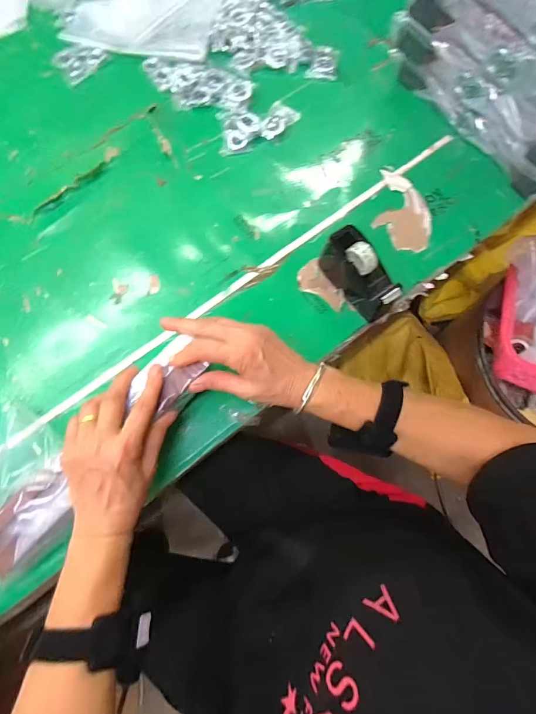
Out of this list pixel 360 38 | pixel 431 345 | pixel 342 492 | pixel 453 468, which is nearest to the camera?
pixel 453 468

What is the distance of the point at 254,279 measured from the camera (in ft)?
1.655

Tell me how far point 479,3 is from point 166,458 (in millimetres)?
661

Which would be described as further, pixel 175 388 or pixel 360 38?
pixel 360 38

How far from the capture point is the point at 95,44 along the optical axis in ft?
1.973

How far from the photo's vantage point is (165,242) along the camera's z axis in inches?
20.42

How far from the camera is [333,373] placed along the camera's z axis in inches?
15.13

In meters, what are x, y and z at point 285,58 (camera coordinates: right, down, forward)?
(0.029, -0.482, 0.592)

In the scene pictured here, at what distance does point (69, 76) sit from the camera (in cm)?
58.8

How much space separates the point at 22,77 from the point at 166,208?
0.349 m

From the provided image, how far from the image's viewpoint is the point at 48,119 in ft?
1.872

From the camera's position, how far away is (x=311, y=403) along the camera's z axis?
0.373 meters

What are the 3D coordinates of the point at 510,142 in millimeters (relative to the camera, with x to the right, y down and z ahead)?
(333, -295, 504)

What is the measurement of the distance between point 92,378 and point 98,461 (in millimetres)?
168

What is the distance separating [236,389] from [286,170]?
1.177ft

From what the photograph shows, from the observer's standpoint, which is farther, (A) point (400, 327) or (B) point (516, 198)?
(A) point (400, 327)

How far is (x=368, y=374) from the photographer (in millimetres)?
902

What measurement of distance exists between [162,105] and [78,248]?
0.865 feet

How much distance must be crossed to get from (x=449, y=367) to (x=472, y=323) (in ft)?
0.338

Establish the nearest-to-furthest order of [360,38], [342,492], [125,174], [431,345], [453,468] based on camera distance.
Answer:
[453,468], [342,492], [125,174], [360,38], [431,345]

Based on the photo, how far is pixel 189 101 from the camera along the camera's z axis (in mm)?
567

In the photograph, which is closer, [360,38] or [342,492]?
[342,492]

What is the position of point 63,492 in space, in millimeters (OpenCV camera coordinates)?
(-204, 136, 367)
